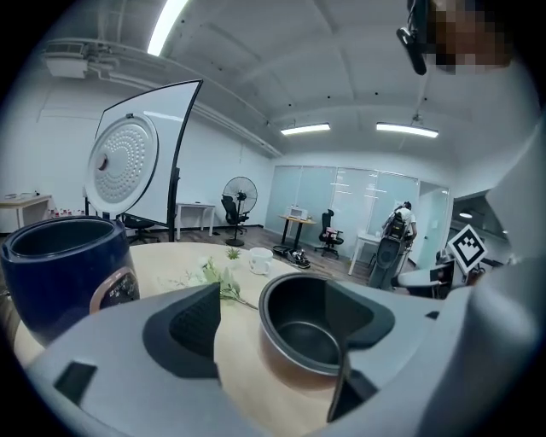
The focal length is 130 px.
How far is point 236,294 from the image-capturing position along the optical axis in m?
0.319

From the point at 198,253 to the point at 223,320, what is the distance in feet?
1.349

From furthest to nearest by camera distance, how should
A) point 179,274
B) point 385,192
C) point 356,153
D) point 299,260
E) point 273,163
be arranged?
1. point 273,163
2. point 356,153
3. point 385,192
4. point 299,260
5. point 179,274

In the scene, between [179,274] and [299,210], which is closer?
[179,274]

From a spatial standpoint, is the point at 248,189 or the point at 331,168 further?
the point at 331,168

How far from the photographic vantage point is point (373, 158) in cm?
269.3

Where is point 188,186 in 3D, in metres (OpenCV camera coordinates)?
(-1.953, -0.790, 2.591)

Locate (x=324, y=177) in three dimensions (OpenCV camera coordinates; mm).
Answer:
(1486, -1269, 3477)

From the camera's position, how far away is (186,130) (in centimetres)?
219.9

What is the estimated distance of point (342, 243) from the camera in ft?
10.477

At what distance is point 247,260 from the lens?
1.998 feet

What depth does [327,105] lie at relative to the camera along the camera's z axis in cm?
227.2

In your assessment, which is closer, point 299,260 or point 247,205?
point 299,260

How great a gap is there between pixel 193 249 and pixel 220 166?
123.33 inches

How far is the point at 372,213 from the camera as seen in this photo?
2.765 m

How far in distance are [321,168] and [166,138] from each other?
3782 millimetres

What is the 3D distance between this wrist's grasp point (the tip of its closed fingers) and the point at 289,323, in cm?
26.0

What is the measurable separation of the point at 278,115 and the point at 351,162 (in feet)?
8.042

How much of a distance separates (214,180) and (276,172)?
7.356 feet

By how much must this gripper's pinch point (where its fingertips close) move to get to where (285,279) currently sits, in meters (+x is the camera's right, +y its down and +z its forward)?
(0.018, 0.073, 0.153)

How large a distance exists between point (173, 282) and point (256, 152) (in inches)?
170.85

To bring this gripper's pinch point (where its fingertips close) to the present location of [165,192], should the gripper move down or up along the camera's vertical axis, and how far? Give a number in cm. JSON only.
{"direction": "up", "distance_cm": 20.5}

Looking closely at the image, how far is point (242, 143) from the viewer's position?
3456 millimetres

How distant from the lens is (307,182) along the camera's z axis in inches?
148.75

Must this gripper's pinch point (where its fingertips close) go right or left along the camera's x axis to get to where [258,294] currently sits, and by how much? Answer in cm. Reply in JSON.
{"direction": "left", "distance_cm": 5.7}

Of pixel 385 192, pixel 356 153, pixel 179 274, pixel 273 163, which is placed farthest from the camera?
pixel 273 163

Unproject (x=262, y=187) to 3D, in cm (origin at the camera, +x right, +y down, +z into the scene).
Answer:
(-38.2, -117.2, 440.1)
